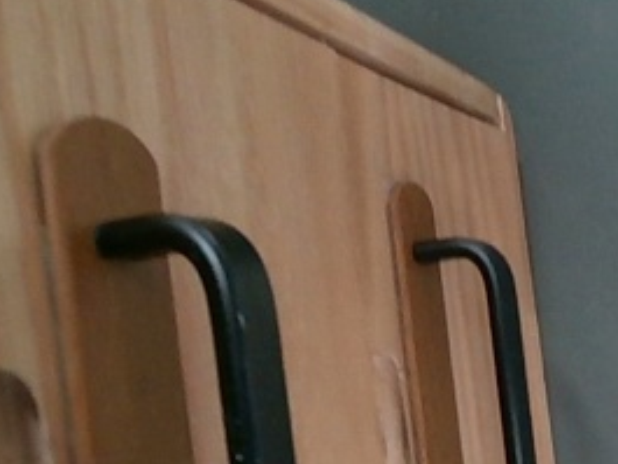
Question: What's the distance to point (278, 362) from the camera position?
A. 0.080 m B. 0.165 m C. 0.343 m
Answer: B.

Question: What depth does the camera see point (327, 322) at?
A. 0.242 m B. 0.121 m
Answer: A.

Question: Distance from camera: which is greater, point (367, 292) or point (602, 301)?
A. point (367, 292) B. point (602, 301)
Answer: B.

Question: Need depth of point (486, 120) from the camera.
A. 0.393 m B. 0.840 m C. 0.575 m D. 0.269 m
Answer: A.

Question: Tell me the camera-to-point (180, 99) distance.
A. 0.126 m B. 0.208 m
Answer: B.

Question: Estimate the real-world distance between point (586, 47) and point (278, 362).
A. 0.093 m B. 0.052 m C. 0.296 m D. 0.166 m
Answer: C.

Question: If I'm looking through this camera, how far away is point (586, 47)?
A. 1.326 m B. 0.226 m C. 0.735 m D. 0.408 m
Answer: D.

